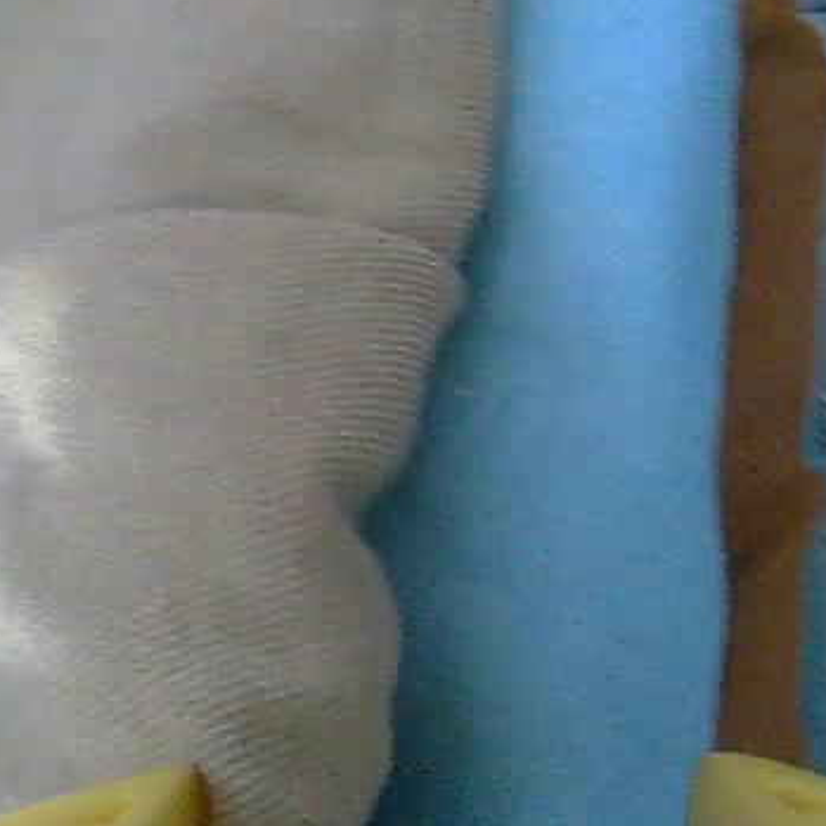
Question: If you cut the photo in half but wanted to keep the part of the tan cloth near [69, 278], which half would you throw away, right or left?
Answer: Right

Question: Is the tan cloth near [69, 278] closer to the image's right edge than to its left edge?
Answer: No

